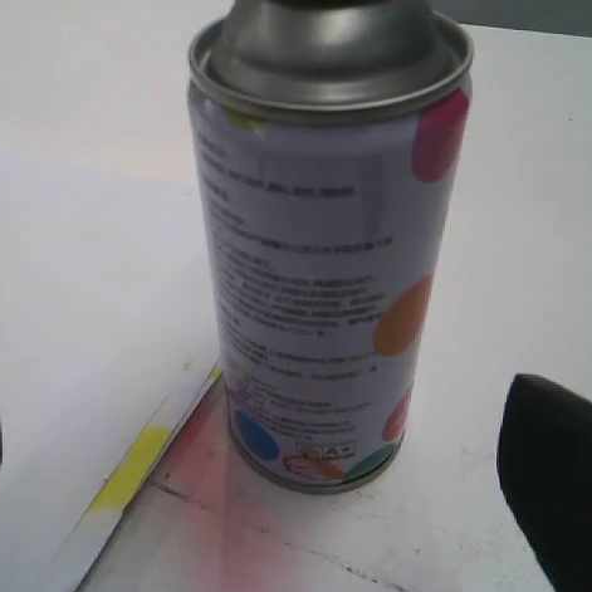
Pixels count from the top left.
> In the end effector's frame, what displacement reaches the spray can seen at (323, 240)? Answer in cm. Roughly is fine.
Right: 2 cm, up: 4 cm and forward: 2 cm.
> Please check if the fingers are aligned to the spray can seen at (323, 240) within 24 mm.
No.
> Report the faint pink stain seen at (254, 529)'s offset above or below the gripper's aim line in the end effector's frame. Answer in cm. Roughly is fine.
Down: 6 cm.
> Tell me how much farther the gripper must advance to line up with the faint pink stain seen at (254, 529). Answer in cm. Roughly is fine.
5 cm.
